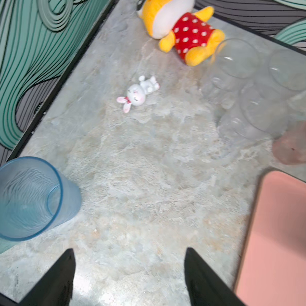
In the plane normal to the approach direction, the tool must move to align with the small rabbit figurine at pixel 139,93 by 0.9 inches to the right and 1.6 inches up.
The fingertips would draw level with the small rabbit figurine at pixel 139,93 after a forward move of 11.7 inches.
